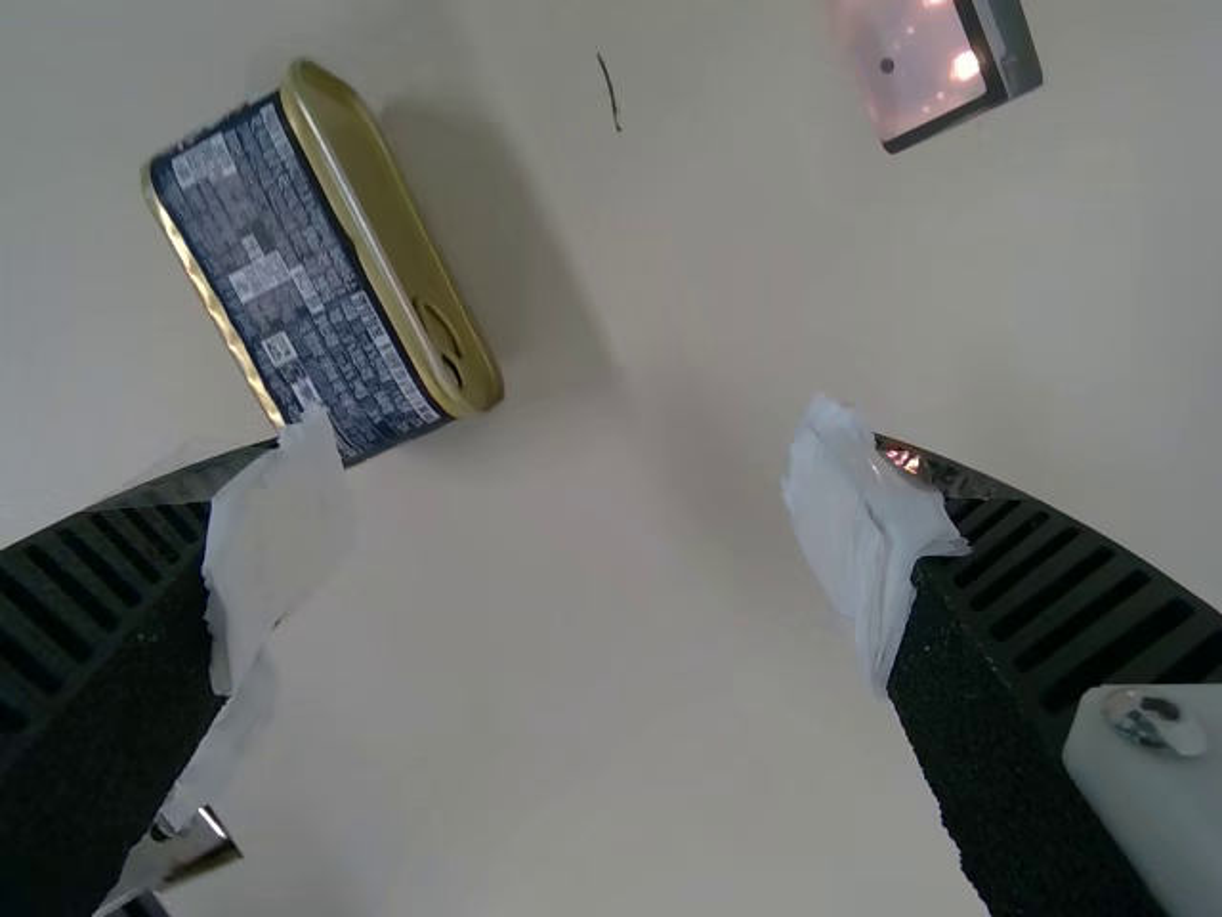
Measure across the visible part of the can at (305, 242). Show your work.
Real size ≈ 8.9 cm
Endpoints: (234, 113), (414, 436)
Apparent size = √((414 - 234)² + (436 - 113)²) = 370 px
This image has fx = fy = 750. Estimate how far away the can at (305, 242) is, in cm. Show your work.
Depth = focal length · real size / apparent size = 750 · 8.9 / 370 = 18.0 cm
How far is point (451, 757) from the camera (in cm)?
27.9
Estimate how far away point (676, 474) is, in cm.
25.5
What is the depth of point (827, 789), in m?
0.281
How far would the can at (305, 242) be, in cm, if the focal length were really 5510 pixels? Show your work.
Depth = focal length · real size / apparent size = 5510 · 8.9 / 370 = 132.5 cm
